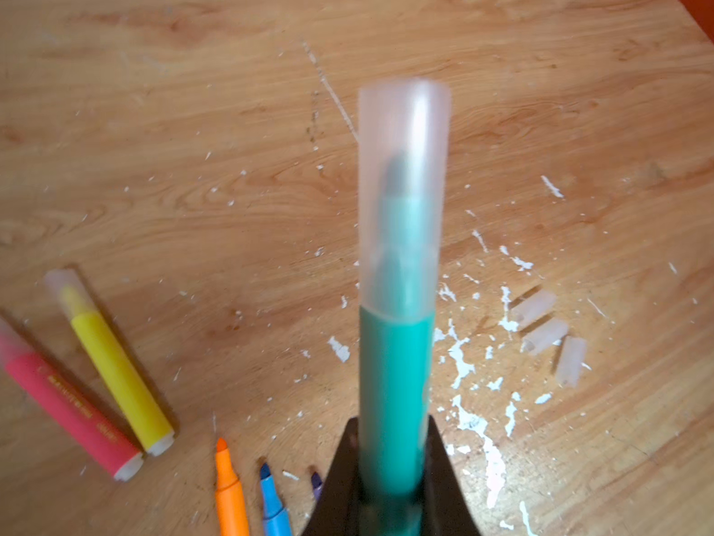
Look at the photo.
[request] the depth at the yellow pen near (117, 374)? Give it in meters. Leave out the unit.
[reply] 0.211
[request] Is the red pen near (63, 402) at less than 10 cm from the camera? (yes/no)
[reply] no
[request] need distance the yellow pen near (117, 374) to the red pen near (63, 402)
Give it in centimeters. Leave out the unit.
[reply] 3.0
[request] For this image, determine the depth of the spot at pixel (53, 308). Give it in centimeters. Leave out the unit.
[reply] 23.1
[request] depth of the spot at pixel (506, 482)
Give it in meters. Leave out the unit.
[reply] 0.218
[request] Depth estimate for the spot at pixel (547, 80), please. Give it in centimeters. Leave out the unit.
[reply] 33.5
